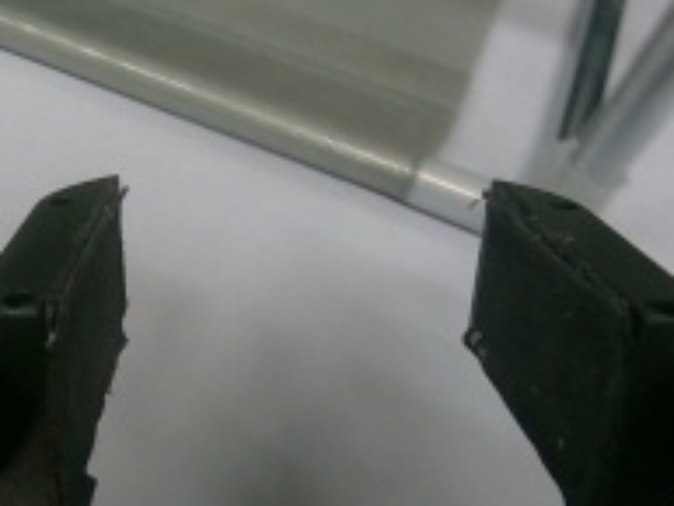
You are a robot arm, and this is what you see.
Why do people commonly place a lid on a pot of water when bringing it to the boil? A lid traps heat, so the water boils sooner.
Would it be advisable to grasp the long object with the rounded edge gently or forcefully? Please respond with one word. Gently
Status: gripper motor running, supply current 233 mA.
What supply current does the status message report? 233 mA
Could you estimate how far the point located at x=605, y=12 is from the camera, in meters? The depth is 0.216 m.
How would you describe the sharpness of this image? The image is rather soft and blurry, with little fine detail.
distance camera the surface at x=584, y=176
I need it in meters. I'd say 0.149 m.
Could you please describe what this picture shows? Two dark gripper jaws are held open over a pale surface, with a long greyish object with a rounded edge and some thin rod-like pieces beyond them.
